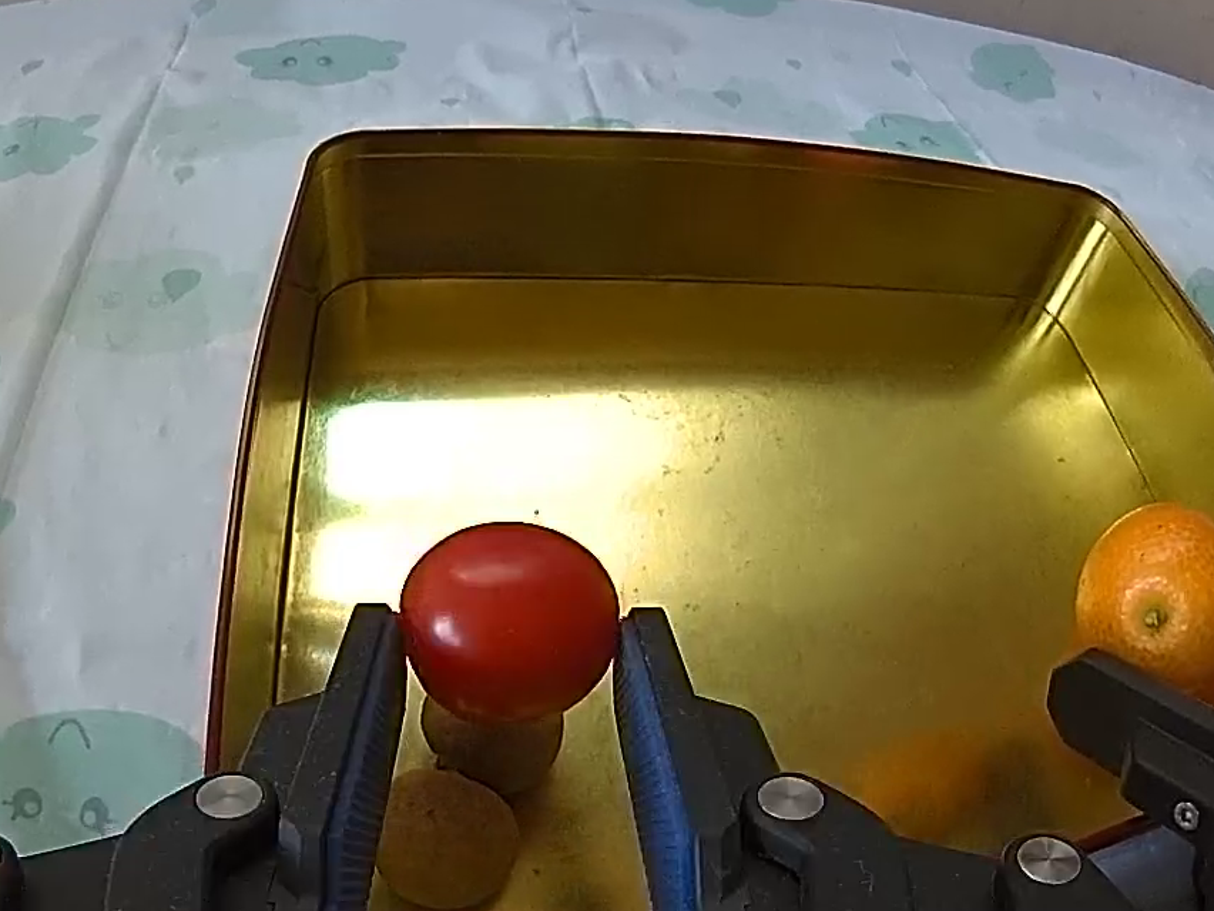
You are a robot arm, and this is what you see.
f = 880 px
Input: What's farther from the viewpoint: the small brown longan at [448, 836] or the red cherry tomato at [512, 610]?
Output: The small brown longan.
